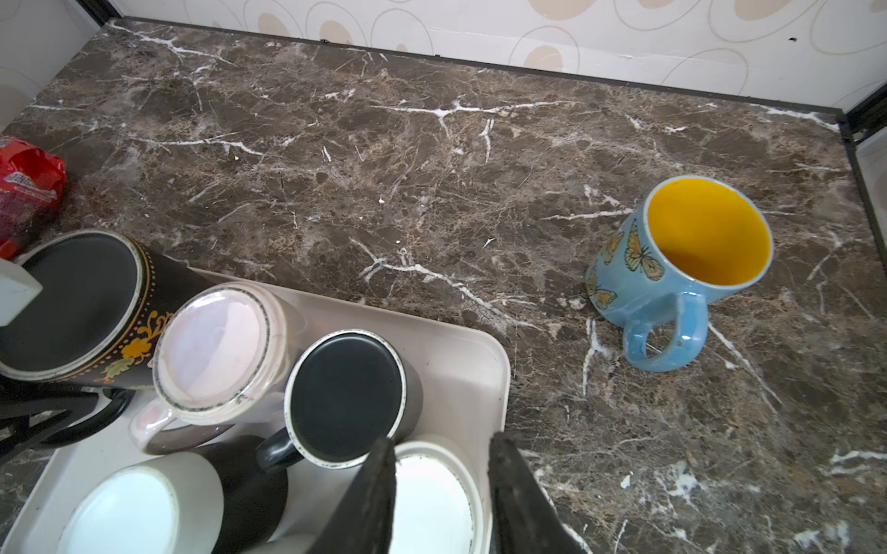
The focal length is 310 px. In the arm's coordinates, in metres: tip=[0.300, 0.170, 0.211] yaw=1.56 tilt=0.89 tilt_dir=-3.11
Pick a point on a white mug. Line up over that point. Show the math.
White mug: pixel (432, 499)
Going straight down, the gripper lands at: (453, 433)
Offset right in the image ≈ -0.012 m
Offset up in the image ≈ -0.032 m
Image right, in the arm's axes = (cos(yaw), sin(yaw)) = (cos(1.56), sin(1.56)) = (0.011, 1.000)
Image up, in the arm's axes = (-sin(yaw), cos(yaw)) = (-1.000, 0.011)
Move = offset right · image right + offset up · image up = -0.012 · (0.011, 1.000) + (-0.032) · (-1.000, 0.011) = (0.032, -0.012) m
Goal = tip + move = (0.300, 0.170) + (0.032, -0.012) = (0.332, 0.158) m
Distance to move = √(0.032² + (-0.012)²) = 0.034 m
Lined up before the move (within 0.02 m)? 0.034 ≥ 0.02, so no
